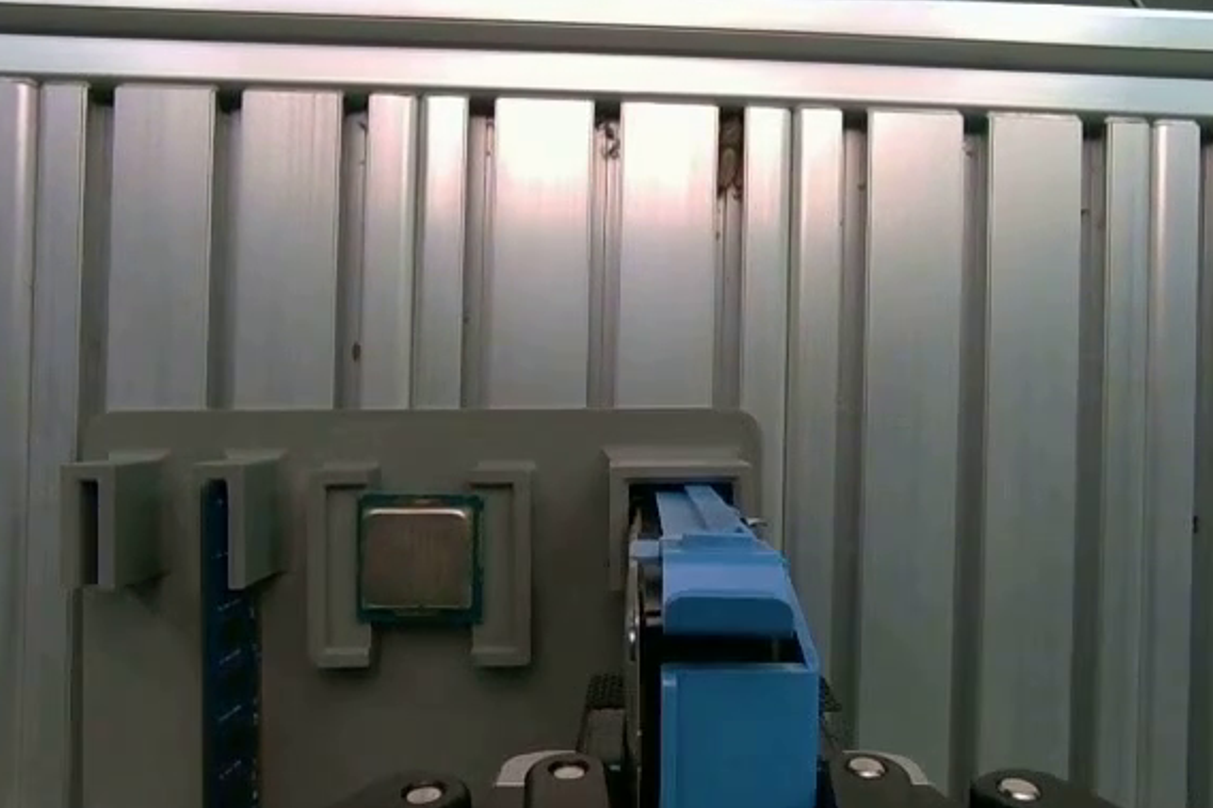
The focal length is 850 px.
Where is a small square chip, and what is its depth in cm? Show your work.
Pixel: (414, 538)
Edges: (419, 495), (419, 621)
Size in pixels = 621 − 495 = 126 px
Real size ≈ 3.7 cm
Distance from the camera = focal length × real size / size in pixels = 850 × 3.7 / 126 = 25.0 cm
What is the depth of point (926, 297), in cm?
27.5
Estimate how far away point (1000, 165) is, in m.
0.276
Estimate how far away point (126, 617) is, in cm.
25.6
